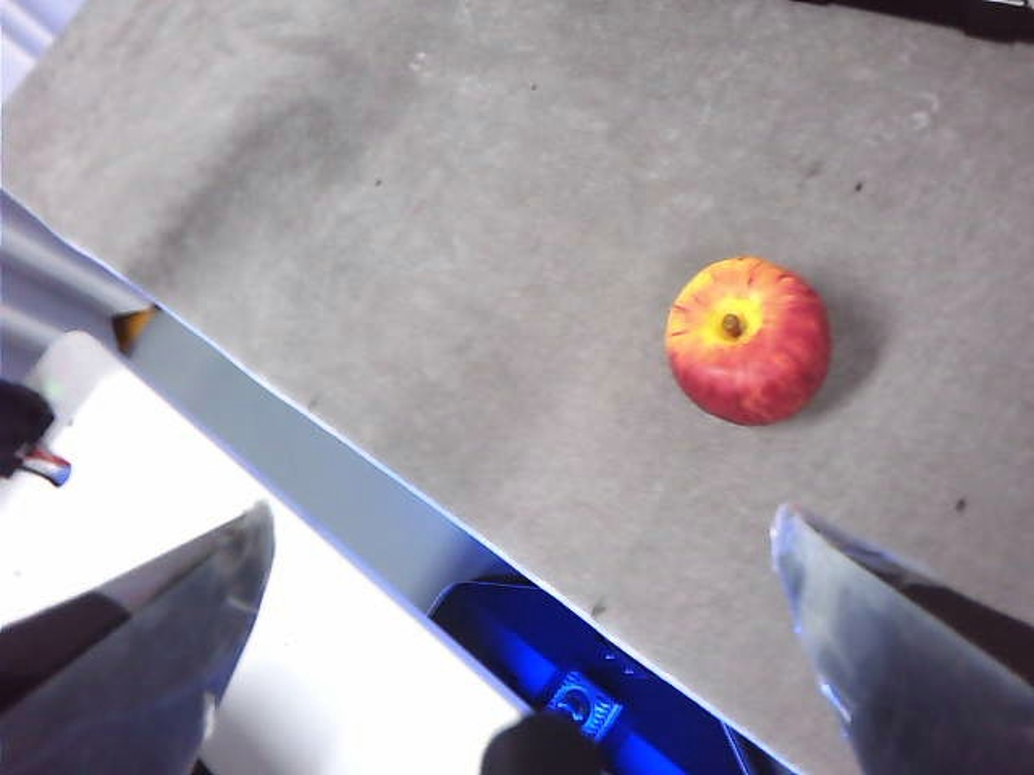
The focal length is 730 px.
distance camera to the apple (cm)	30.3
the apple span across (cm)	6.7
